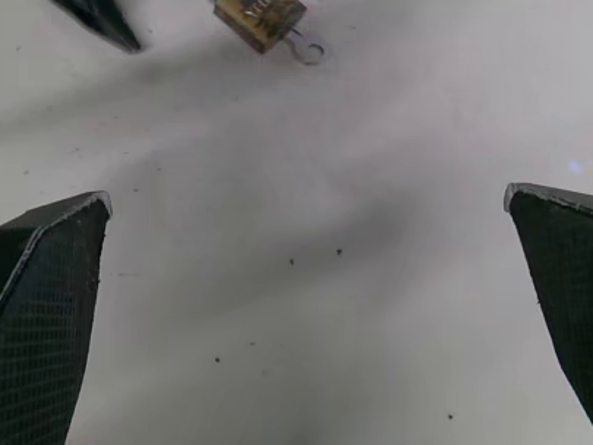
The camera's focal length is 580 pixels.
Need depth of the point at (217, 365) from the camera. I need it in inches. 6.0 inches.
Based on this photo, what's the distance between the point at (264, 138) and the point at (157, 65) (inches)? 1.7 inches.
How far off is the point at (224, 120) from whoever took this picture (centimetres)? 18.7 centimetres.
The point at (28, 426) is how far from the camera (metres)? 0.067 metres.
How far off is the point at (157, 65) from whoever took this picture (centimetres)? 18.7 centimetres.
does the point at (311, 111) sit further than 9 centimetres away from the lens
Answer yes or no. Yes.
